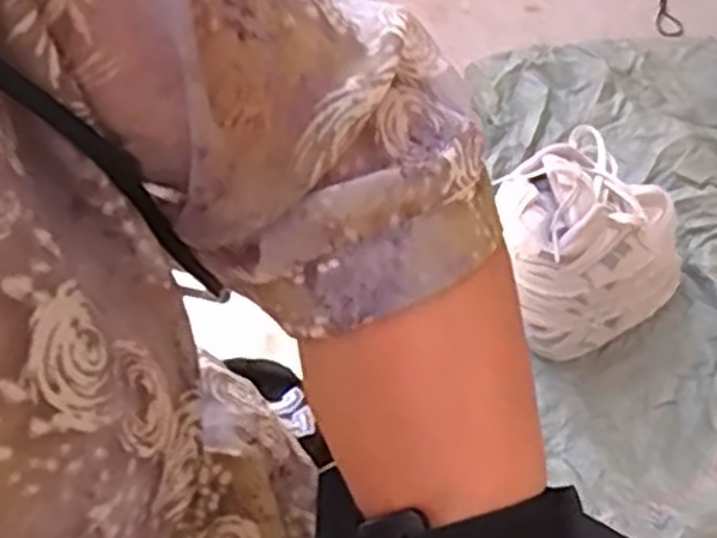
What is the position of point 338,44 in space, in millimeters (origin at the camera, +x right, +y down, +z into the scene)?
(-5, -67, 247)

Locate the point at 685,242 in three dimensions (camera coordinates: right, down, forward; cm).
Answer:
(39.2, -3.0, 92.5)

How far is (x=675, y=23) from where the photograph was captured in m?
1.210

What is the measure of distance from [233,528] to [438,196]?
16.1cm

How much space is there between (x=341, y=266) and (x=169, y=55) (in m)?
0.077

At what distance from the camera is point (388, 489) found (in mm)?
258

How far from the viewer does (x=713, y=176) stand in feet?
3.086

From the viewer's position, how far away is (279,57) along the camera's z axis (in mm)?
233

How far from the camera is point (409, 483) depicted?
0.825 ft

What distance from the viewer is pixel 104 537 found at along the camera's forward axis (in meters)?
0.222

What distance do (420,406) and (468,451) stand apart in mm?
20

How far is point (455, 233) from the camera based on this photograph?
0.828ft

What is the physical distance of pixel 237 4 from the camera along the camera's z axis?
0.742 ft

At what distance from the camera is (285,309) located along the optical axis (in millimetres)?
274

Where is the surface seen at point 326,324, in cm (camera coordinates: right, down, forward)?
(-0.8, 1.7, 26.2)

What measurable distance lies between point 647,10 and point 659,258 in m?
0.646

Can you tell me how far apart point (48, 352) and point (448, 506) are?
11.6cm

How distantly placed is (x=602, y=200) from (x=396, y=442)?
0.548 m
